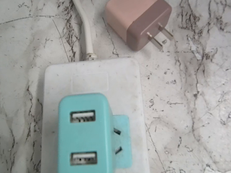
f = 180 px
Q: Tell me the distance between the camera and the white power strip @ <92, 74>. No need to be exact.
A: 0.14 meters.
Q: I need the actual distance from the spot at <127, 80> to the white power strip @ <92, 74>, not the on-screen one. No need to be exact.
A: 0.03 meters.
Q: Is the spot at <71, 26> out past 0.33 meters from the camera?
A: No.
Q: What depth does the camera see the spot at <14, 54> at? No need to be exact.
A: 0.16 meters.
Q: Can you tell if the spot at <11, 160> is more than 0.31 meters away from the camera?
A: No.
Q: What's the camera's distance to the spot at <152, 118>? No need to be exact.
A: 0.15 meters.
